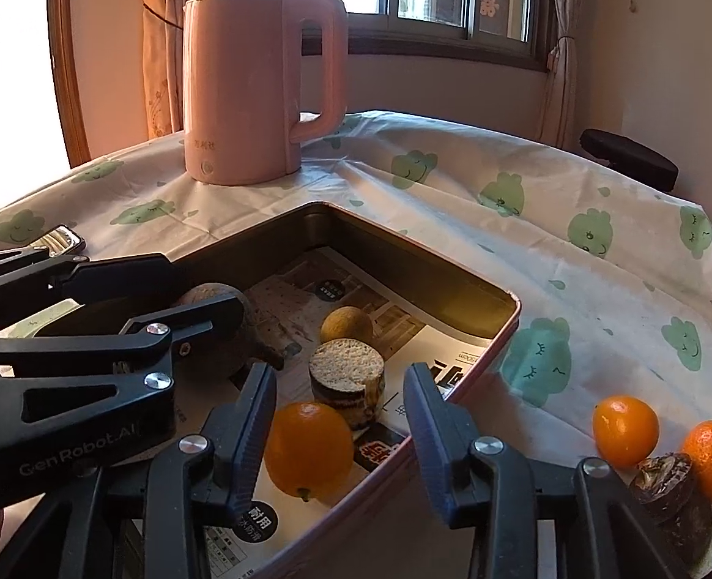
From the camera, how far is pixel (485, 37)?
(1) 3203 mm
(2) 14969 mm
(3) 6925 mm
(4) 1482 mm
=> 4
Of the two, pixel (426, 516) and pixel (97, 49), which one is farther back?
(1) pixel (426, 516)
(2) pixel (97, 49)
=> 2
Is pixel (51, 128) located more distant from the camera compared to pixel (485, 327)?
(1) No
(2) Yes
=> 2
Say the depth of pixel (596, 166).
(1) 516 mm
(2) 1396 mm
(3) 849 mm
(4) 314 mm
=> 4
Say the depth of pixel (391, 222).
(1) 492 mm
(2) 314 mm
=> 2
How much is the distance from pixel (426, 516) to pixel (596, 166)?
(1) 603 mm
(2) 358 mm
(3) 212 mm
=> 2
